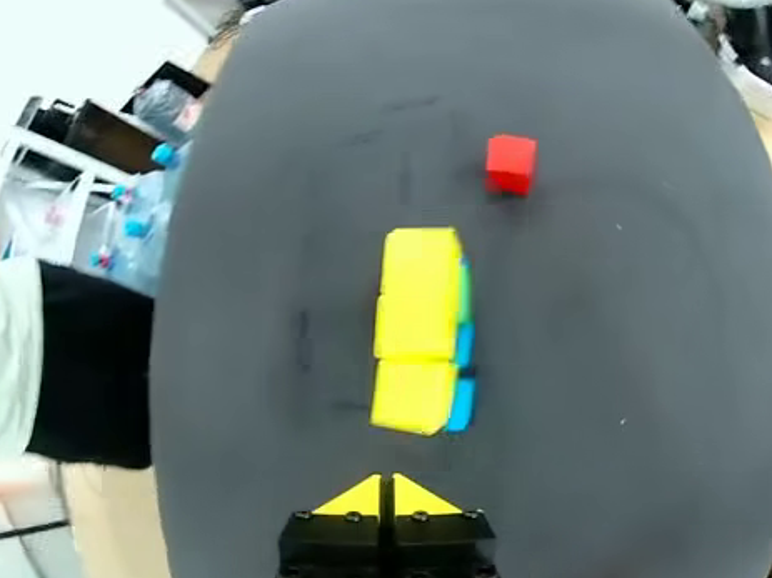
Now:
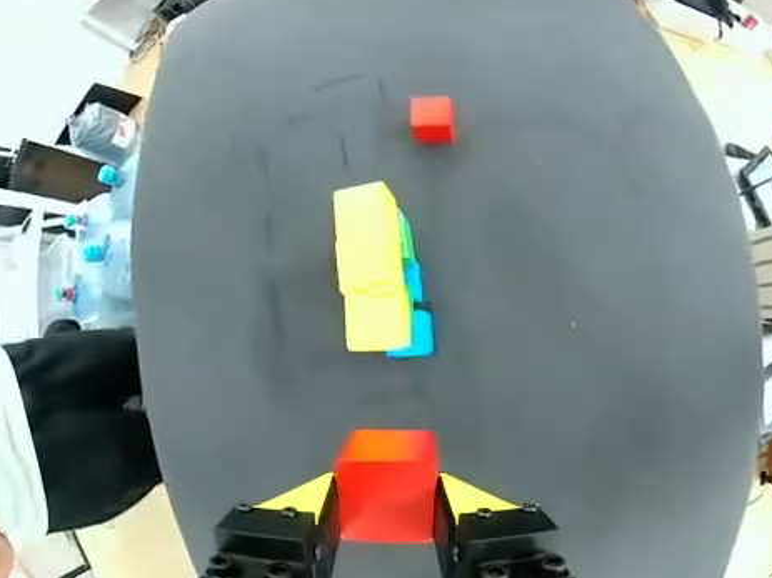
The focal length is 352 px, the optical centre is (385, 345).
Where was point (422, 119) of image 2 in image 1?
[499, 162]
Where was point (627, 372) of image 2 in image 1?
[663, 475]
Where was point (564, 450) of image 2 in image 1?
[581, 547]
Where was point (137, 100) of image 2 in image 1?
[205, 88]
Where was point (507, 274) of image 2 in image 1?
[562, 353]
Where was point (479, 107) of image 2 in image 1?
[558, 160]
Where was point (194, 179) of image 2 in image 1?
[242, 183]
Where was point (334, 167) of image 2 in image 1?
[392, 200]
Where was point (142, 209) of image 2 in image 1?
[184, 203]
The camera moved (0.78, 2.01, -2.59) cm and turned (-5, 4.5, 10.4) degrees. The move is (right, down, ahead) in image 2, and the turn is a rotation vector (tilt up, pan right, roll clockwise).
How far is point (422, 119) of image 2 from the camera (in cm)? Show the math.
Match in image 1: (499, 162)
Lens distortion: too large to triangulate
Depth by eye ≈ 22.9 cm
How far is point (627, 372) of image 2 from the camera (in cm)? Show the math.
Match in image 1: (663, 475)
Lens distortion: too large to triangulate
Depth by eye ≈ 23.0 cm
